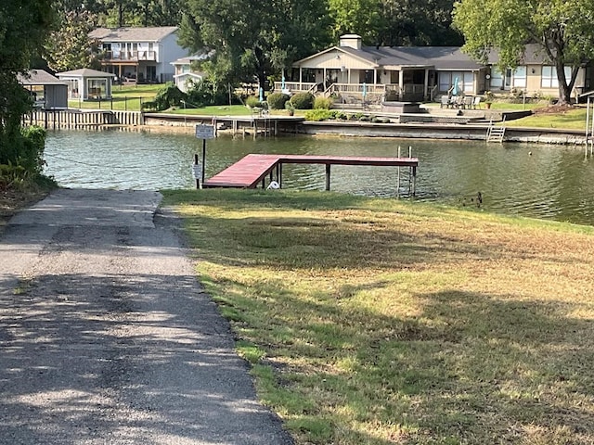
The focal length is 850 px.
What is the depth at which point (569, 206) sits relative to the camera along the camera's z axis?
2647 centimetres

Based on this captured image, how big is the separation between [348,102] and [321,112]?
217 inches

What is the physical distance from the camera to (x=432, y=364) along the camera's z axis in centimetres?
677

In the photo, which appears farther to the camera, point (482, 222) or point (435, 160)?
point (435, 160)

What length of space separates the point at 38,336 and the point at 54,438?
2.17 meters

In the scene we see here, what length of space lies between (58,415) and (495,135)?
4451 centimetres

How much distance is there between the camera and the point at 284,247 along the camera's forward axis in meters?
11.9

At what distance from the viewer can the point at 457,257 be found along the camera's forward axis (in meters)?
12.0

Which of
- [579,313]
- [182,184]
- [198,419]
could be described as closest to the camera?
[198,419]

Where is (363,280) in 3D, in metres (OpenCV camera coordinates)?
(0.77, 0.67, 9.91)

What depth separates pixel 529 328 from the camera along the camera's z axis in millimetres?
8047

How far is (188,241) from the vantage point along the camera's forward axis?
39.0 feet

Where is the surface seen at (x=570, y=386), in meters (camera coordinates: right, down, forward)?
(2.04, 1.22, 6.36)

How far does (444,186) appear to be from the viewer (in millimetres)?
30719

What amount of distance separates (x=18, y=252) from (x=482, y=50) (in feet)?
162

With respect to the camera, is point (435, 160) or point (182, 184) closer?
point (182, 184)

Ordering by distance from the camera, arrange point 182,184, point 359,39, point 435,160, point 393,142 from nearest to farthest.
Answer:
point 182,184 < point 435,160 < point 393,142 < point 359,39

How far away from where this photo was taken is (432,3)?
246 ft

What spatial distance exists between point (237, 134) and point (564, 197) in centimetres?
2806

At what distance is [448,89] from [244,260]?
55.0 m

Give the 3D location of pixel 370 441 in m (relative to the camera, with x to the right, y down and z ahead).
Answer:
(0.44, 1.30, 5.06)

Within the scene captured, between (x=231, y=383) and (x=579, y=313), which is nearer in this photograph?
(x=231, y=383)

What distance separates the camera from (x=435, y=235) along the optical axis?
1387 cm
